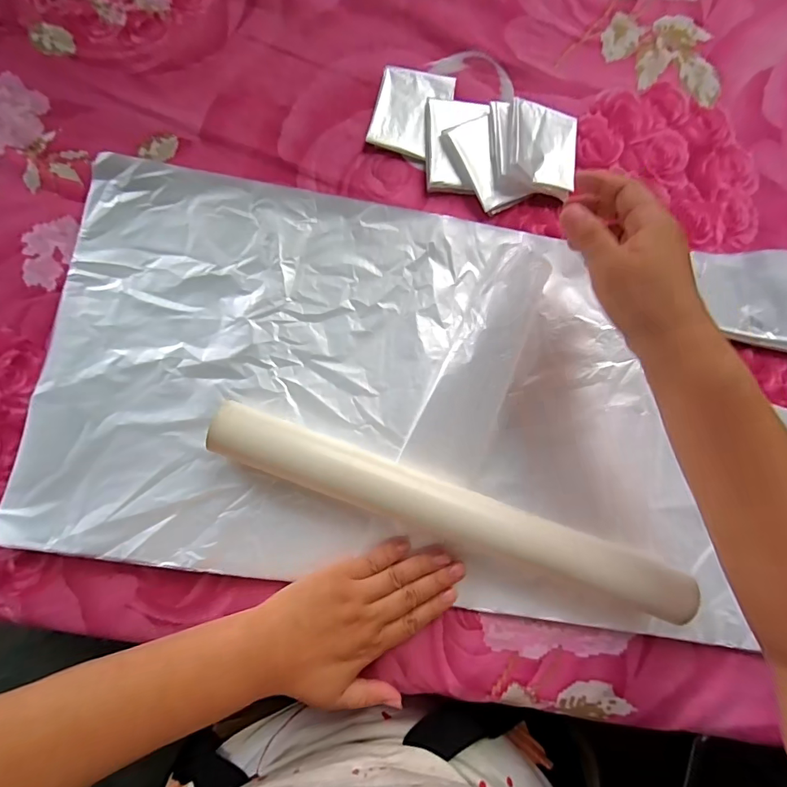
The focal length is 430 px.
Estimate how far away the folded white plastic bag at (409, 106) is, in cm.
38.5
